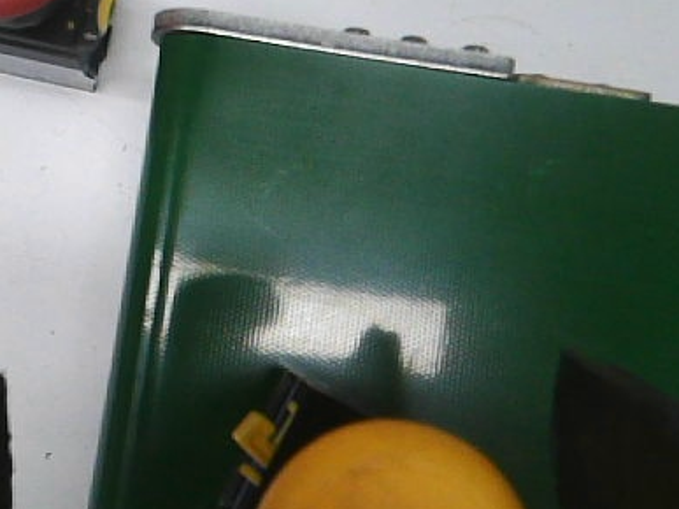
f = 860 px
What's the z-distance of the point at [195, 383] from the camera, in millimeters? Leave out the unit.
183

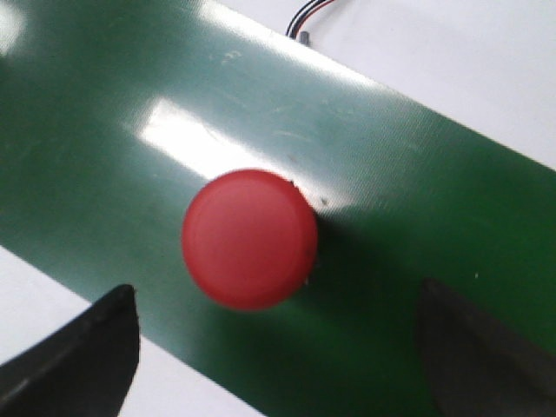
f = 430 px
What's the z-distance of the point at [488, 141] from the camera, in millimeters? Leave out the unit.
183

